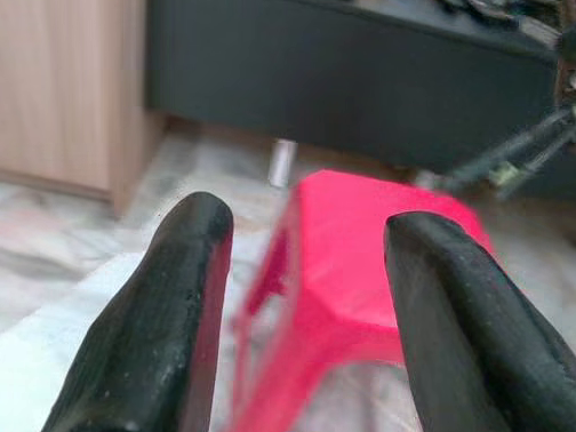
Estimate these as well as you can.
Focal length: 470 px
Depth of the spot at pixel 454,277 from the viewer? In cm, please. Number only.
7
Depth estimate for the spot at pixel 277,33, please. In cm, please. Number only.
95
Tell me how far it is between the spot at pixel 14,133 and the spot at pixel 454,277. In cm, please. Number only.
108
What is the distance between the spot at pixel 47,156 and the spot at pixel 151,108, measured point to point? In cm, please. Number only.
25
Tell me the distance between the camera and the spot at pixel 47,156. In cm, please. Number only.
98
In terms of distance from the camera, does the spot at pixel 14,133 exceed the spot at pixel 338,351? (yes/no)
Yes.
